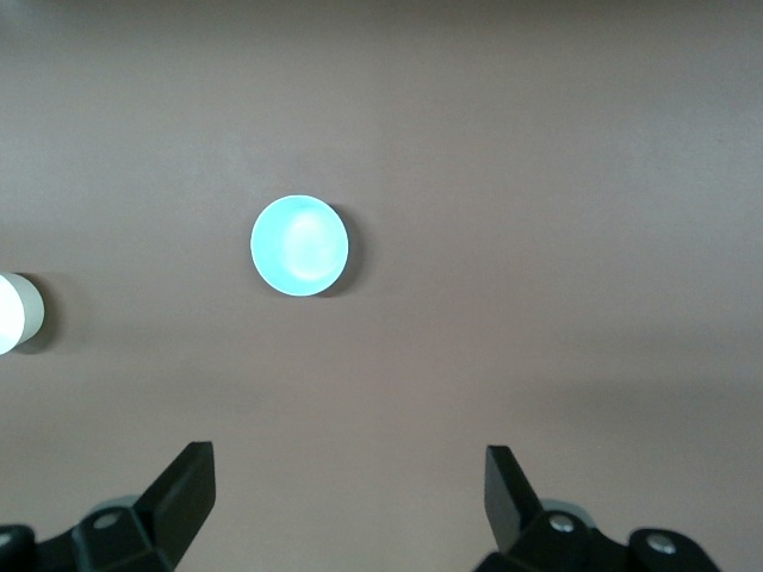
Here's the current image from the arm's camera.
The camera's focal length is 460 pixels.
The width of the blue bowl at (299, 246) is 5 inches.
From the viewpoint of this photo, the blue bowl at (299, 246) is 23 inches away.
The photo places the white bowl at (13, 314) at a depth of 24 inches.
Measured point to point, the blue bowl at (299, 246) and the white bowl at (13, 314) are 15 inches apart.
